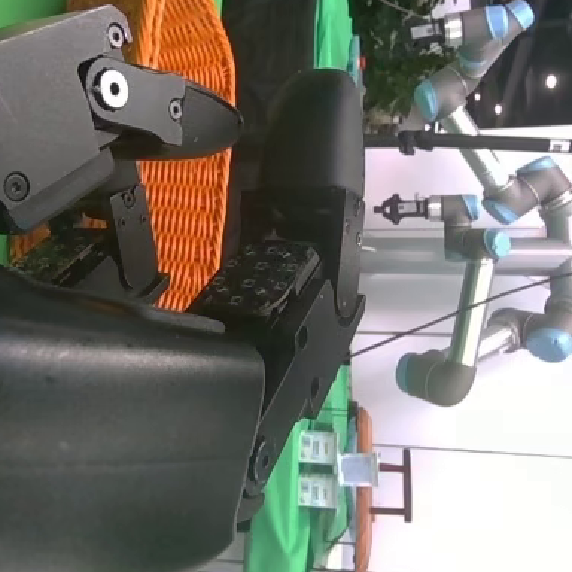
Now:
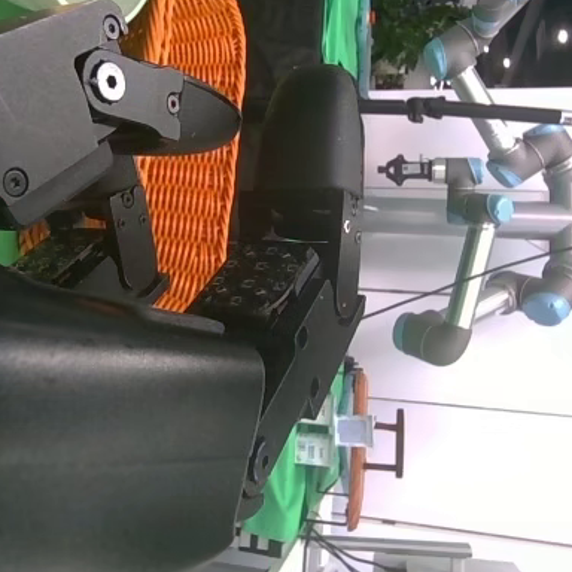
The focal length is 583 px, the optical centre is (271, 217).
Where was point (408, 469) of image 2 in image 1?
[417, 513]
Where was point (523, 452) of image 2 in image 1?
[536, 496]
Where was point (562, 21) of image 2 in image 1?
[549, 67]
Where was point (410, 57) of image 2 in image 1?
[403, 104]
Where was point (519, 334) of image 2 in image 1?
[524, 374]
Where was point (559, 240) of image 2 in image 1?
[559, 275]
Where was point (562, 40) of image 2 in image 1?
[550, 86]
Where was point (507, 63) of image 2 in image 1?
[498, 109]
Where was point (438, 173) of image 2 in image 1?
[434, 211]
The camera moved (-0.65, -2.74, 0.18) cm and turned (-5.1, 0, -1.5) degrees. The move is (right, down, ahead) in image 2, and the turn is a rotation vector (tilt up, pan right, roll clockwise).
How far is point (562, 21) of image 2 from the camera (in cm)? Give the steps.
In image 1: (549, 67)
Lens distortion: small
Corrected for the turn = (549, 67) rotated by (5.1, 0, 1.5) degrees = (561, 18)
Parallax in y = 18 - 21 = -3 px, too small to triangulate
Estimated depth ≈ 502.4 cm
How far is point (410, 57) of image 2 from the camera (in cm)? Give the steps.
In image 1: (403, 104)
Lens distortion: small
Corrected for the turn = (403, 104) rotated by (5.1, 0, 1.5) degrees = (409, 53)
Parallax in y = 53 - 57 = -4 px, too small to triangulate
Estimated depth ≈ 418.1 cm
